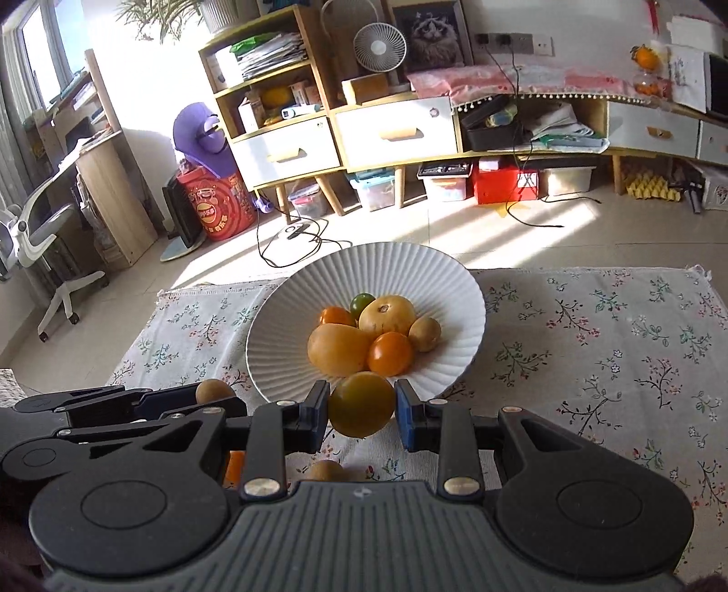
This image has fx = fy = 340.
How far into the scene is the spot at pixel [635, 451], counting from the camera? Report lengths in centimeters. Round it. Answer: 17 cm.
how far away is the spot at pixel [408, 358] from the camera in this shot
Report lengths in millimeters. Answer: 248 mm from the camera.
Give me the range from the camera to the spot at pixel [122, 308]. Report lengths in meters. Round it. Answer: Close to 1.21 m.
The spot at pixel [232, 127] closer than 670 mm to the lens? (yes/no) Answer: no
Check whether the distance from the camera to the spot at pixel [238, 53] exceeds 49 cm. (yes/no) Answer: yes
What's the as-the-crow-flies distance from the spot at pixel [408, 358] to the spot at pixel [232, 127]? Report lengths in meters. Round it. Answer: I get 1.14 m.
